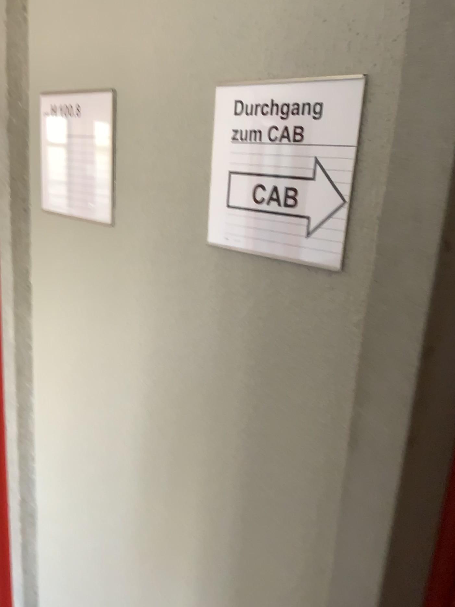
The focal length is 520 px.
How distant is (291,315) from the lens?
0.66 meters

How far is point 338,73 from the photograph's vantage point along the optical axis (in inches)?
22.4

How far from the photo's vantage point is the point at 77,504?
1.09 metres

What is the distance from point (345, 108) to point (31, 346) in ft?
2.70

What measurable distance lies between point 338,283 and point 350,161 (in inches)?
5.5

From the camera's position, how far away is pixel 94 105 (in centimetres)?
86

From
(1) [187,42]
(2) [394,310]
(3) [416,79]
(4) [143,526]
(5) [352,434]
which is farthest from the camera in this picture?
(4) [143,526]

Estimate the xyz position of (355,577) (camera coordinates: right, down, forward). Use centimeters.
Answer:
(15, 32, 62)

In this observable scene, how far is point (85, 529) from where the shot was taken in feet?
3.55

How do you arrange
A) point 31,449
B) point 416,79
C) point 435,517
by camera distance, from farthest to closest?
point 31,449, point 435,517, point 416,79

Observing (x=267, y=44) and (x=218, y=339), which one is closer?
(x=267, y=44)

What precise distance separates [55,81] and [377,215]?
0.67 m

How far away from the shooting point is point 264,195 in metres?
0.66

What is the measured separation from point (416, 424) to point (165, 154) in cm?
51

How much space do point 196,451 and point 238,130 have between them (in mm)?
482

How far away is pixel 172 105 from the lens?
745 millimetres

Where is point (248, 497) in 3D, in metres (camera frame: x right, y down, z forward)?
(0.03, 0.28, 0.76)

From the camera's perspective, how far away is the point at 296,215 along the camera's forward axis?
0.63 metres

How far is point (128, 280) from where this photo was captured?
34.2 inches

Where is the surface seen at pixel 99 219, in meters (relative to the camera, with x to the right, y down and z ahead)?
(-0.22, -0.14, 0.89)

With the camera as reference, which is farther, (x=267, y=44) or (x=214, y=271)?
(x=214, y=271)

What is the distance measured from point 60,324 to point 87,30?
532 millimetres

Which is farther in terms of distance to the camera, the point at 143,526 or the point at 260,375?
the point at 143,526
